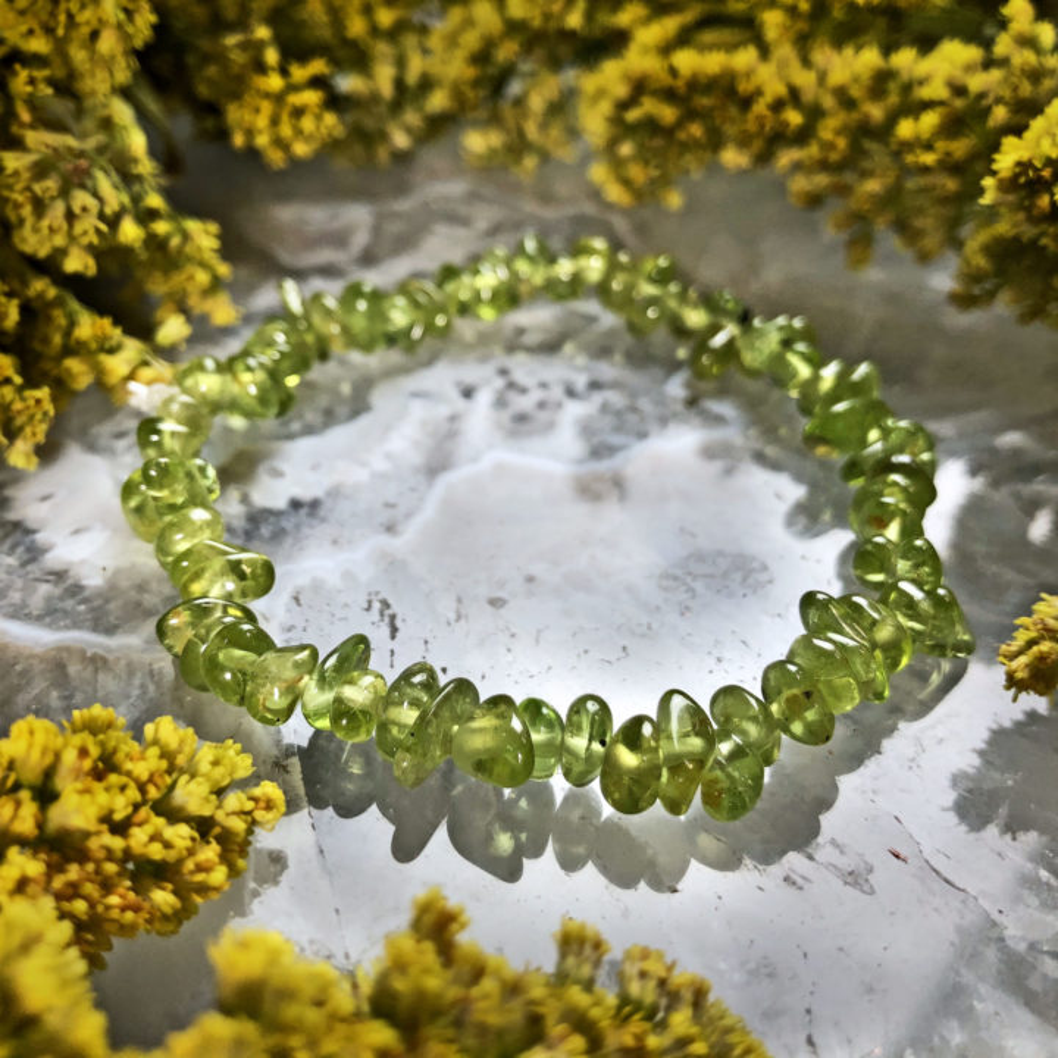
I want to know how far the polished green stone bead located at column 682, row 748 is from the circular bracelet located at column 528, row 723.
=> about 1.1 centimeters
The polished green stone bead located at column 682, row 748 — depth?
=> about 10.2 centimeters
How far away does the circular bracelet located at column 528, row 723 sit from the point where this was shot?
=> about 10.4 centimeters
Please estimate how far the spot at column 299, row 72 lies from the spot at column 969, row 196.
=> about 6.3 centimeters
How far from the camera would you say the spot at column 85, row 206 is?
=> about 11.8 centimeters
How far off is the spot at column 299, row 72 from whoever took this picture?
=> about 13.8 centimeters
What depth does the camera see the spot at column 582, row 441 at?
=> about 13.3 centimeters
